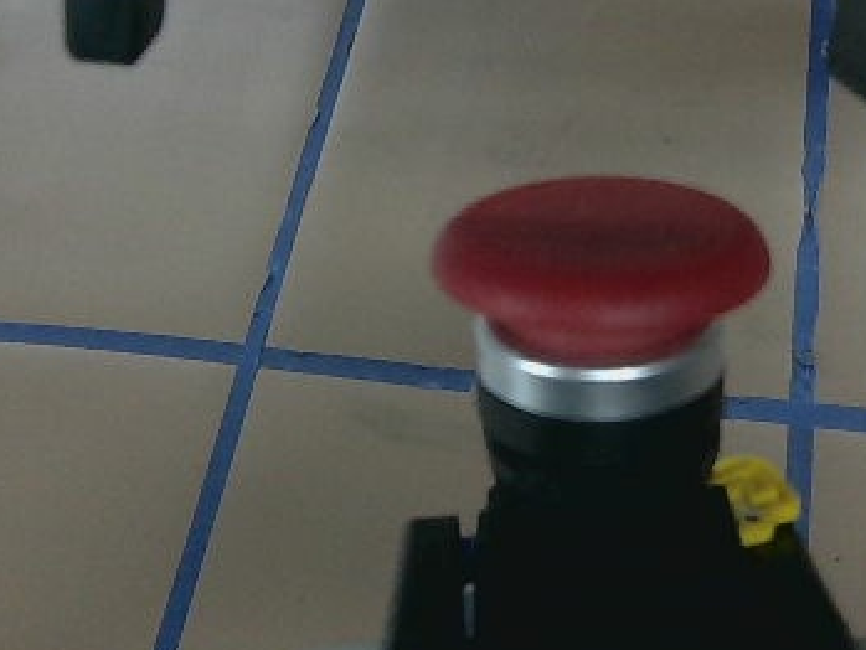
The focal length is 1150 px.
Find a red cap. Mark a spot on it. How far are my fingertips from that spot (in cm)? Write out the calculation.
Where the fingertips would meet: at (597, 588), depth ≈ 16.0 cm
Red cap: at (596, 269), depth ≈ 12.5 cm
Ahead = object depth - fingertip depth = 12.5 - 16.0 = -3.5 cm
Right of the fingertips ≈ -0.3 cm
Down from the fingertips ≈ -4.7 cm
Straight-line distance = √(ahead² + right² + down²) = √((-3.5)² + (-0.3)² + (-4.7)²) = 5.9 cm
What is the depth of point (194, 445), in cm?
49.7
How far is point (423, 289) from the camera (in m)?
0.52
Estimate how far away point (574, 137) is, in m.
0.54
